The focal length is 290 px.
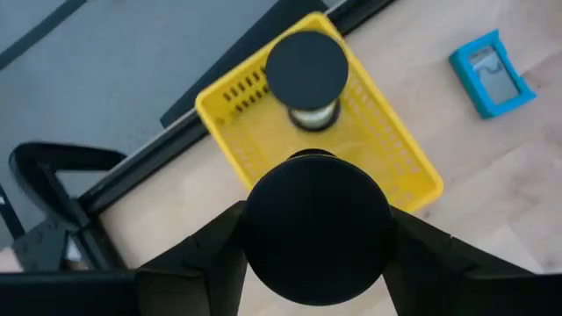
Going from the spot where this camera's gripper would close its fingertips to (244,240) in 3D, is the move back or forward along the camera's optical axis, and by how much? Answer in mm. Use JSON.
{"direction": "back", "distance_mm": 21}

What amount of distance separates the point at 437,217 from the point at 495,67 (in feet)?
0.41

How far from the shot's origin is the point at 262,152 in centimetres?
24.8

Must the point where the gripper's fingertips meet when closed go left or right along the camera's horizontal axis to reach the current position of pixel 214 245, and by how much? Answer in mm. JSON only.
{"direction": "left", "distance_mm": 27}

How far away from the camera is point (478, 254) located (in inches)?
2.56

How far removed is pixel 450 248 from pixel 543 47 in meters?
0.25

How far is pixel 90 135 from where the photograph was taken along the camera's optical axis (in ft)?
3.71

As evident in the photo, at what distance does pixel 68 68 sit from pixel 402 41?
4.523 feet

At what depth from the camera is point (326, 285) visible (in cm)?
7.4

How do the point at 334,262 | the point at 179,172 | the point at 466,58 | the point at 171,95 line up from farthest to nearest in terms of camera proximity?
1. the point at 171,95
2. the point at 179,172
3. the point at 466,58
4. the point at 334,262

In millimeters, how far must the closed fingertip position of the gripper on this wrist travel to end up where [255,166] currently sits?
124

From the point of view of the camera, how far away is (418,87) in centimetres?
23.1

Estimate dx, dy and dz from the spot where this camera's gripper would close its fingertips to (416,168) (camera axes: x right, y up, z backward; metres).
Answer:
(0.079, 0.014, -0.079)

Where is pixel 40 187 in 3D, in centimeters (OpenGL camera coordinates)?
(-20.3, -2.2, -23.5)

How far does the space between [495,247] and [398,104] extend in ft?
0.45

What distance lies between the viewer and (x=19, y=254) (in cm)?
24.9

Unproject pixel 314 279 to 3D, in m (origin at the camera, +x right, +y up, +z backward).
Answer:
(0.008, -0.031, -0.074)

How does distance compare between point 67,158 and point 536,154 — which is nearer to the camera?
point 536,154

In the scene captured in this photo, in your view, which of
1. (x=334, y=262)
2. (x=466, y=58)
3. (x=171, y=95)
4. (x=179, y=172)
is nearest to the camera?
(x=334, y=262)

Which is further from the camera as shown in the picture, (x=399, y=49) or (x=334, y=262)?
(x=399, y=49)

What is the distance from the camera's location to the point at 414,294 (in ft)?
0.25

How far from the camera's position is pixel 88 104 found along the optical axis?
1.14 metres

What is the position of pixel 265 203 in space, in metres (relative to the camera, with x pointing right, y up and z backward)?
(-0.005, -0.011, -0.076)

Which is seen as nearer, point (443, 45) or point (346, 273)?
point (346, 273)

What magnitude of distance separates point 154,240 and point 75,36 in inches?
51.21

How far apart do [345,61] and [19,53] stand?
1.60 meters

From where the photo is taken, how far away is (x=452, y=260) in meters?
0.06
